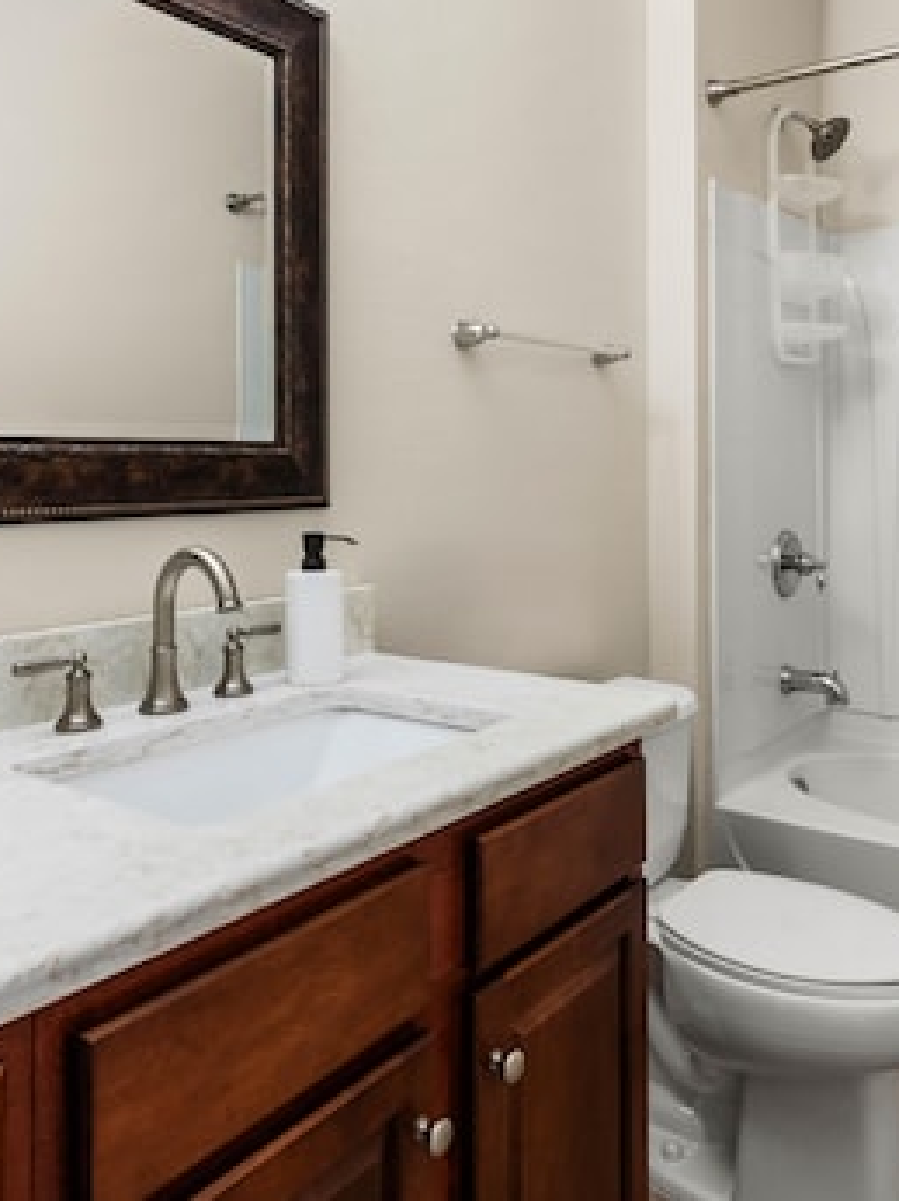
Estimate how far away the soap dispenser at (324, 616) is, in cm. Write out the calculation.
Edge pixels: (324, 530), (309, 685)
Actual span ≈ 19.5 cm
Span in pixels = sqrt((324 - 309)^2 + (685 - 530)^2) = 156 px
Focal length ≈ 1040 px
Distance = focal length * actual span / span in pixels = 1040 * 19.5 / 156 = 130.0 cm
